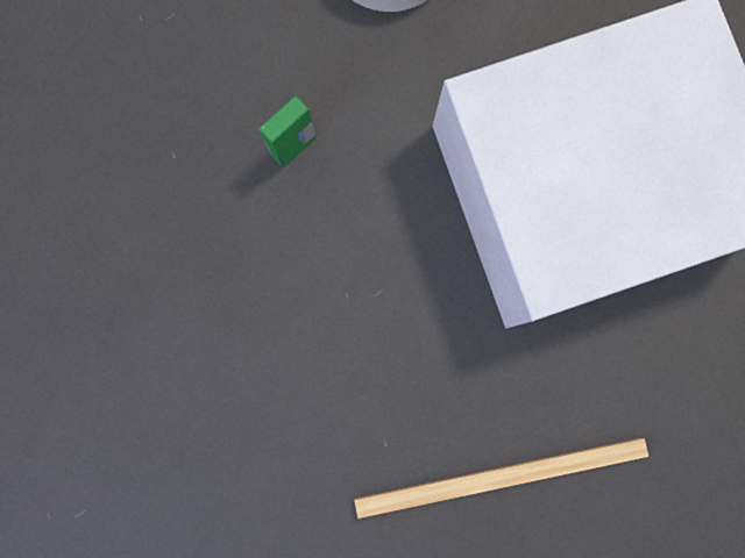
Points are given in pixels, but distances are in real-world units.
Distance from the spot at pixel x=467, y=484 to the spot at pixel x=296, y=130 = 24 centimetres
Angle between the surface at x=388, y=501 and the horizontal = 0°
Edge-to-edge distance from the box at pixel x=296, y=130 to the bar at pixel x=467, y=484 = 21 centimetres
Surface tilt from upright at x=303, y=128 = 0°
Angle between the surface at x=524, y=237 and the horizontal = 0°
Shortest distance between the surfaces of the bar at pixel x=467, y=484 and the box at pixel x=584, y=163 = 8 centimetres
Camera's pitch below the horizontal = 84°
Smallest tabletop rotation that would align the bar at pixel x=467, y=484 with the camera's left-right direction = 12°
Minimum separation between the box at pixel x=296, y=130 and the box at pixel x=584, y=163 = 8 centimetres
